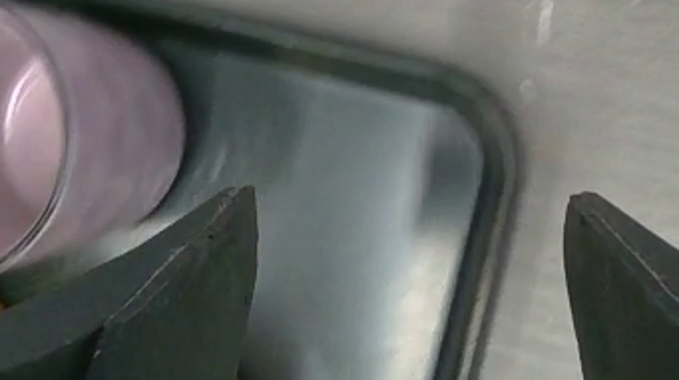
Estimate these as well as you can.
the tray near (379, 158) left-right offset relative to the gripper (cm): left 1.3
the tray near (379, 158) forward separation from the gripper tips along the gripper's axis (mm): 97
